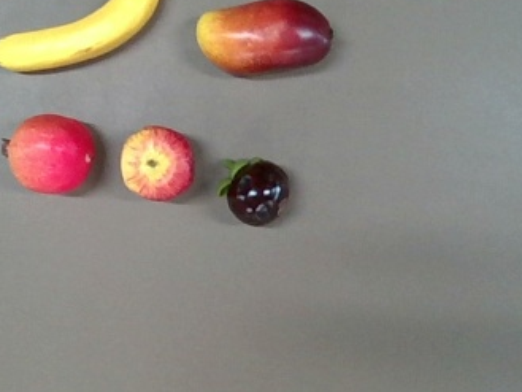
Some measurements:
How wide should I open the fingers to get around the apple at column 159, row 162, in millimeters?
67
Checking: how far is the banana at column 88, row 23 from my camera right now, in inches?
22.6
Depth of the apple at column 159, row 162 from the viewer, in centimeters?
55.1
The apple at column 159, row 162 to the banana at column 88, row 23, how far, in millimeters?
151
